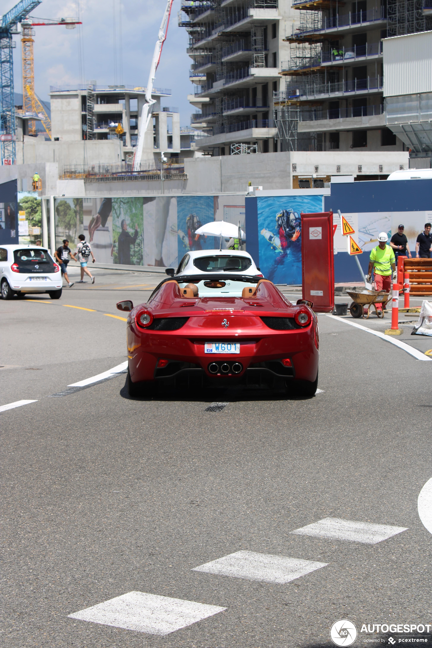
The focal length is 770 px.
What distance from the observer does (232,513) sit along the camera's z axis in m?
4.34

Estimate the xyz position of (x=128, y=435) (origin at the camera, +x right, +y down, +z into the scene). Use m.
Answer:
(-0.70, 0.89, 6.23)

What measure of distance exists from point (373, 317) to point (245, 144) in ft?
213

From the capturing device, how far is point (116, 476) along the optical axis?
5.08 metres

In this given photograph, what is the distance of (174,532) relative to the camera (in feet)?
13.3

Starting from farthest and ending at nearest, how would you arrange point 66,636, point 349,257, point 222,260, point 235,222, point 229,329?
point 235,222, point 349,257, point 222,260, point 229,329, point 66,636

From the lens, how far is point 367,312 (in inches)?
649

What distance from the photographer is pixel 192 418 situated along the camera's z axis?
6852 millimetres

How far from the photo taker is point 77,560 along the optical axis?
3.70 metres

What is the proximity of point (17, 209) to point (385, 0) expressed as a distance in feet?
135

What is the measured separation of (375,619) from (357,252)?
17.4m

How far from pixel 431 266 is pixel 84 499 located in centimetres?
1628

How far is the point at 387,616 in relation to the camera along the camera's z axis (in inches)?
121

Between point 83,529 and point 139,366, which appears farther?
point 139,366

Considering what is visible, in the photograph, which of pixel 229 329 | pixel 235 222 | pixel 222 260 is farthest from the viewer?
pixel 235 222

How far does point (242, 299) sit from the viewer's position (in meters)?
7.98

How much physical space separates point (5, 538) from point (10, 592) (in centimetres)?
69

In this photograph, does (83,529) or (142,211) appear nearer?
(83,529)

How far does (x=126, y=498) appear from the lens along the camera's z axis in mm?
4617

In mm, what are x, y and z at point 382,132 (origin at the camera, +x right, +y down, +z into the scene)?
(14640, -16874, 68312)

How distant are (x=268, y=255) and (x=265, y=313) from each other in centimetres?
1903

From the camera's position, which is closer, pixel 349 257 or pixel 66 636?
pixel 66 636

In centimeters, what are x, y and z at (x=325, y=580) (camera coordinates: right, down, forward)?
(48, 114, 343)
